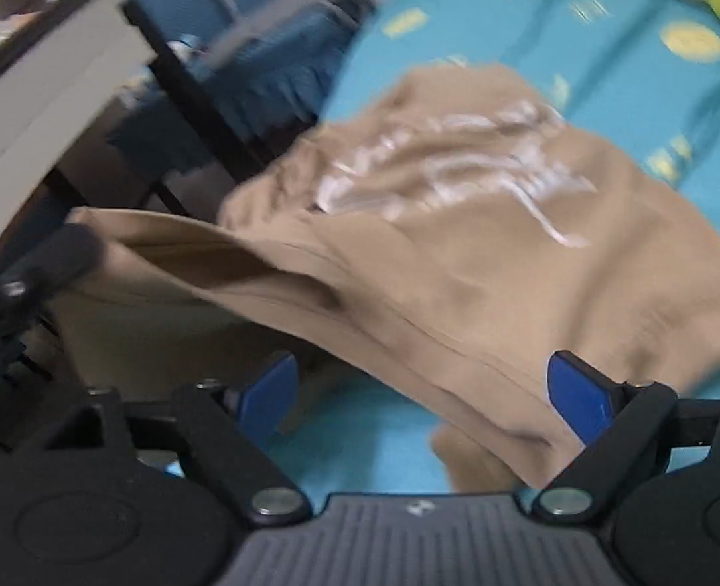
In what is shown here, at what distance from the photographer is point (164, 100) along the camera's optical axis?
1.177 meters

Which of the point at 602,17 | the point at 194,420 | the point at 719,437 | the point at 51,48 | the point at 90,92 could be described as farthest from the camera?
the point at 90,92

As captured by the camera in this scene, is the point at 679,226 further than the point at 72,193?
No

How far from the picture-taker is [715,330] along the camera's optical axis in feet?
0.624

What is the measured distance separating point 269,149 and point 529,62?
91.8cm

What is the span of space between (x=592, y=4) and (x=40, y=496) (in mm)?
664

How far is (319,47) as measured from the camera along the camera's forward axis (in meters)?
0.999

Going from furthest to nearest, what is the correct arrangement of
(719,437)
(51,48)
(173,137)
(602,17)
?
(173,137), (51,48), (602,17), (719,437)

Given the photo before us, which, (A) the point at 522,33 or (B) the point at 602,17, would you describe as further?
(A) the point at 522,33

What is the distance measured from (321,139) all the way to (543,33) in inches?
11.71

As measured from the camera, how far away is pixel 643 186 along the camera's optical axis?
0.274 m

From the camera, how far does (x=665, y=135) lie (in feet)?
1.031

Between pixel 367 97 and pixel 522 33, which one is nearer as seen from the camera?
pixel 522 33

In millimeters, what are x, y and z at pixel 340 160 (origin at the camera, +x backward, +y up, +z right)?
(-419, 114, -19)

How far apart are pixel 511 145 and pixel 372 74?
1.287 feet

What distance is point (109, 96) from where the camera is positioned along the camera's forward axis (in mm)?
699

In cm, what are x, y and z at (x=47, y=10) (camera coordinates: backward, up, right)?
(-54.9, 40.2, -49.6)

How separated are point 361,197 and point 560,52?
11.55 inches

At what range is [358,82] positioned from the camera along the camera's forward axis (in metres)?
0.660

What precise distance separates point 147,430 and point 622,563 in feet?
0.276

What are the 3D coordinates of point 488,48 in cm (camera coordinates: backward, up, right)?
(-53.3, 29.6, 15.2)

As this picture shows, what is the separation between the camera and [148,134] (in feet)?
4.178

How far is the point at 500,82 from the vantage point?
382 millimetres
